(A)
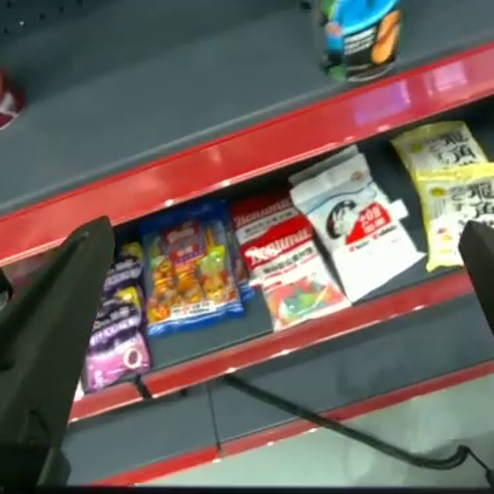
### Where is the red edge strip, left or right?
right

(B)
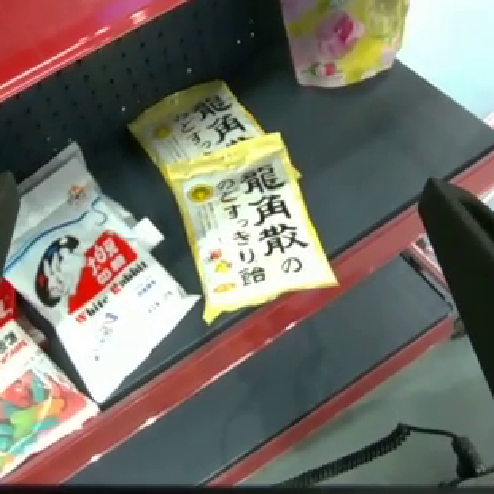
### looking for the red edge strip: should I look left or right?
left

